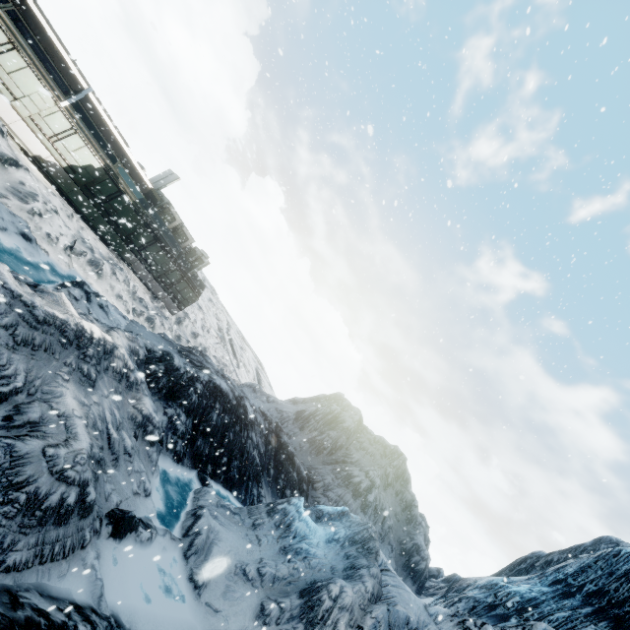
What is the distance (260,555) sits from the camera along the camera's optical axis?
34.3ft

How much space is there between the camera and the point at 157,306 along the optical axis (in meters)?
24.0

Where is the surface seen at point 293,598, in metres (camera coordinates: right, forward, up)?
(-0.63, 9.34, -8.42)

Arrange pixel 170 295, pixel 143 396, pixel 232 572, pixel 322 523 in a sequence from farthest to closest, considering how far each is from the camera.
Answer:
pixel 170 295 → pixel 322 523 → pixel 143 396 → pixel 232 572

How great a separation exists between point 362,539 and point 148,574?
25.3 ft

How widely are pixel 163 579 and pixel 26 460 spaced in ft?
16.1

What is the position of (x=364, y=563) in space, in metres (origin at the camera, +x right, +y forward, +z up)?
(1.74, 11.02, -8.70)

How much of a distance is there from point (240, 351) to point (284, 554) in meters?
43.5

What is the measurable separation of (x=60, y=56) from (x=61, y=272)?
42.1 ft

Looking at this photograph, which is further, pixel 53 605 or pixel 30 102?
pixel 30 102

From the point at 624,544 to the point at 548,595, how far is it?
20148 mm

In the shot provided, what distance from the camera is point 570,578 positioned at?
16.4m

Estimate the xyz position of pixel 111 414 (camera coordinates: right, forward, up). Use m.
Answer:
(-5.63, 8.73, -2.77)

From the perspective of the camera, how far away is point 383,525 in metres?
28.6

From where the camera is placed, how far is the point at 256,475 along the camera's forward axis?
18375mm

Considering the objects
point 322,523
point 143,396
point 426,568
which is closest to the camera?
point 143,396

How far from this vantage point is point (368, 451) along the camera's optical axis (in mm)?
34281

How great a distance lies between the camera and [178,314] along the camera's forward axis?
93.3 feet

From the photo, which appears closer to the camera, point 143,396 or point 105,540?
point 105,540

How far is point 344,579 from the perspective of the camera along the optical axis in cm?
1045

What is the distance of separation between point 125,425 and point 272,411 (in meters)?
26.0

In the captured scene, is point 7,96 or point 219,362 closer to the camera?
point 7,96

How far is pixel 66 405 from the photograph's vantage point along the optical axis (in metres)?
6.86
